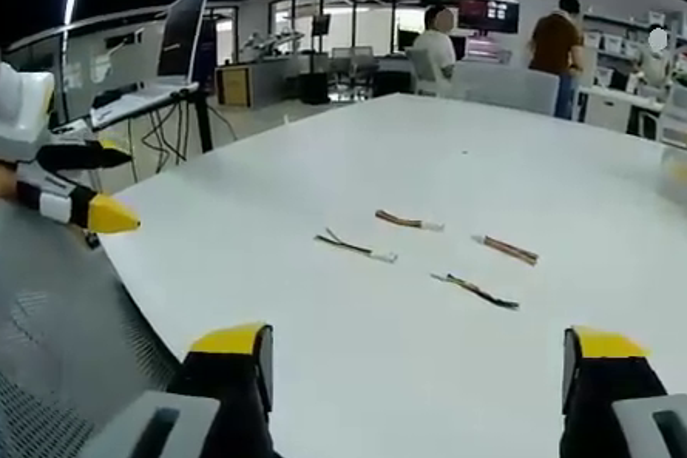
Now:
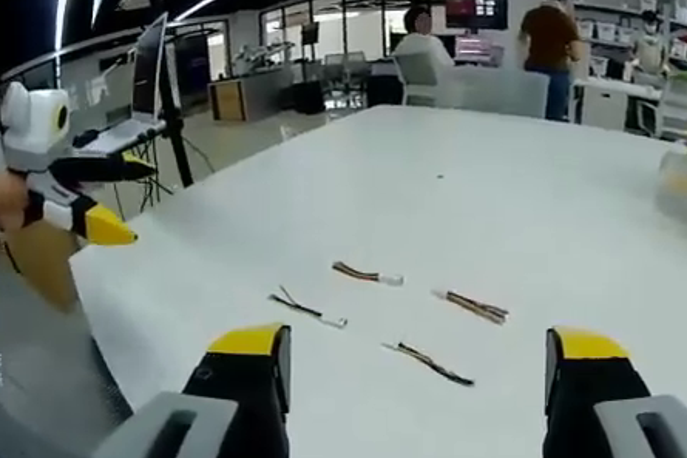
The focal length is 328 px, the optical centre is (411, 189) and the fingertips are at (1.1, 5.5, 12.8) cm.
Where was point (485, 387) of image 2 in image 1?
[528, 311]
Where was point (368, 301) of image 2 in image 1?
[413, 242]
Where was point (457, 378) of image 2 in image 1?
[503, 303]
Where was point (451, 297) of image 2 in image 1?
[489, 242]
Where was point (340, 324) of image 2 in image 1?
[390, 259]
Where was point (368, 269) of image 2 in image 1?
[410, 217]
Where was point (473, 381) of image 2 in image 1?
[518, 304]
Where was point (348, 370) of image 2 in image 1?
[401, 296]
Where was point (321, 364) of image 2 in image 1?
[375, 291]
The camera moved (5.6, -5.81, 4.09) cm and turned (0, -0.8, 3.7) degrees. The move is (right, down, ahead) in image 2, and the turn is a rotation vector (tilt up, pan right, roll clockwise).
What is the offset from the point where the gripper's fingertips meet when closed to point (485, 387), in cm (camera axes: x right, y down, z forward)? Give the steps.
Same point in image 1: (528, 311)
Lens distortion: too large to triangulate
Depth by eye ≈ 22.6 cm
Right of the camera ≈ 6.0 cm
Down from the camera ≈ 16.1 cm
Offset = (right, down, depth) − fingertips = (6.0, 16.1, 22.6) − (1.1, 5.5, 12.8) = (4.9, 10.6, 9.8) cm
Would the fingertips close on that exact spot? no
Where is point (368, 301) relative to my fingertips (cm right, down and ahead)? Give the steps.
Same point in image 1: (413, 242)
Lens distortion: too large to triangulate
Depth by eye ≈ 32.6 cm
Right of the camera ≈ -4.6 cm
Down from the camera ≈ 11.7 cm
Offset = (right, down, depth) − fingertips = (-4.6, 11.7, 32.6) − (1.1, 5.5, 12.8) = (-5.7, 6.2, 19.8) cm
Would the fingertips close on that exact spot? no
